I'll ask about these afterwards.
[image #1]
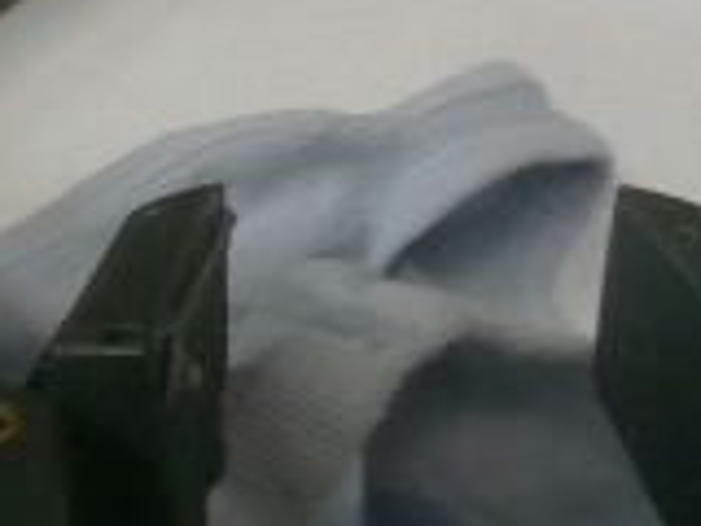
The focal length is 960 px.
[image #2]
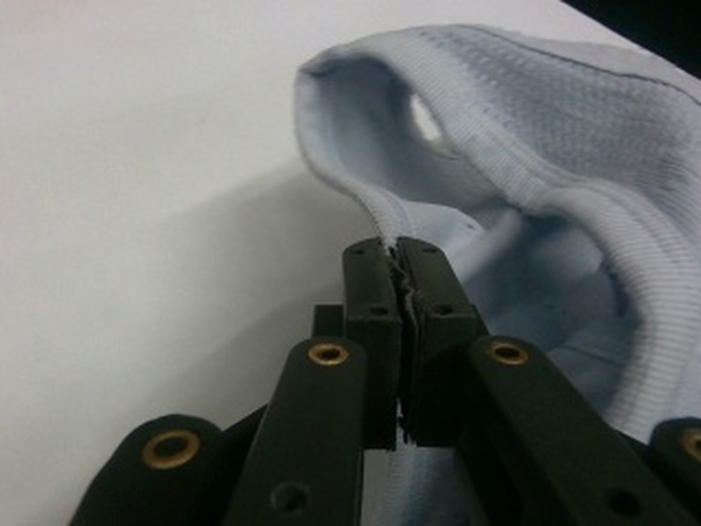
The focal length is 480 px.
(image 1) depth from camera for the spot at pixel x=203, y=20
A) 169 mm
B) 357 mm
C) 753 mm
B
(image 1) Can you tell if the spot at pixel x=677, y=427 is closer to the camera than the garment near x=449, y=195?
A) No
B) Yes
B
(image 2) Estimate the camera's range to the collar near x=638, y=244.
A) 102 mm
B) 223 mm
A
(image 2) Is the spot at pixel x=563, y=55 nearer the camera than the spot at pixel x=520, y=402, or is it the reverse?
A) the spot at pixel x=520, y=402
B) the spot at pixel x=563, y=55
A
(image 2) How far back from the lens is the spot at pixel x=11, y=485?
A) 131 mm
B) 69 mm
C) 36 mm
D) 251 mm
A
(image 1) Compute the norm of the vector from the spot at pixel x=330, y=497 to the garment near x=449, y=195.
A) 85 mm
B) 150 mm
A
